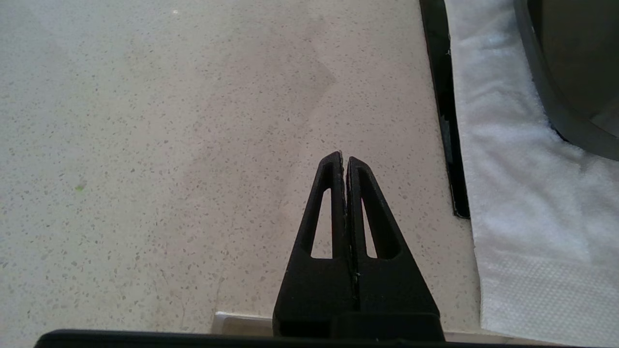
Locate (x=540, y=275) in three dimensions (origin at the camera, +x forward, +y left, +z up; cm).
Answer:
(27.5, -20.3, -8.6)

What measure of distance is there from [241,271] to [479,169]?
0.257 m

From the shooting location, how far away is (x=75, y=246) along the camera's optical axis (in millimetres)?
285

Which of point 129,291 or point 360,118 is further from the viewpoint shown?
point 360,118

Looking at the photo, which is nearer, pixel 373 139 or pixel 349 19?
pixel 373 139

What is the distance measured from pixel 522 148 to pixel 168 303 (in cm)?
37.9

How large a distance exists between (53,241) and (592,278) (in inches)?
19.09

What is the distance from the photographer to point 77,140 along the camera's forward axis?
0.342 meters

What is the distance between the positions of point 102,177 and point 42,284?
0.351 ft

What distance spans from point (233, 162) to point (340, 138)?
118mm

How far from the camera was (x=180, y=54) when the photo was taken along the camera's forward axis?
411 millimetres

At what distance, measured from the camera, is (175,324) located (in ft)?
0.838

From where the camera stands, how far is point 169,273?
0.274 meters

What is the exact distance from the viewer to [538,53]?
1.069 ft

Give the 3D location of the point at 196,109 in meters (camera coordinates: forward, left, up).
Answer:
(0.364, 0.133, 0.080)

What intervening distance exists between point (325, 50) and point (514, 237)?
0.315 meters

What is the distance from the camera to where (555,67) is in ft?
1.084

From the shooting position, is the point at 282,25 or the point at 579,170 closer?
the point at 579,170

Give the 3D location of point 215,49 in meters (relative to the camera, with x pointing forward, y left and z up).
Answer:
(0.417, 0.127, 0.172)

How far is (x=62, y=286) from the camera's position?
26.8 centimetres

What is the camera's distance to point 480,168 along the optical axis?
0.324 meters
